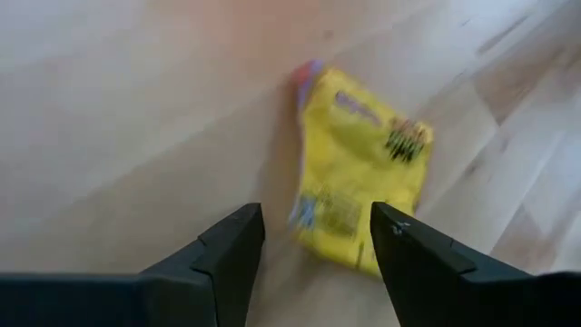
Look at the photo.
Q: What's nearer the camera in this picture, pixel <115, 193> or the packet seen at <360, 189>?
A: pixel <115, 193>
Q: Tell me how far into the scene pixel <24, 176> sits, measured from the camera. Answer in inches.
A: 3.3
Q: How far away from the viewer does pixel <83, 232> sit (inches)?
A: 3.4
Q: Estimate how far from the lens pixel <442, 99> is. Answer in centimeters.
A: 16.8
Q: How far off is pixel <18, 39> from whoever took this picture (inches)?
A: 3.5
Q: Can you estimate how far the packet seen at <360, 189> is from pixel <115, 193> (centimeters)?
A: 9.0
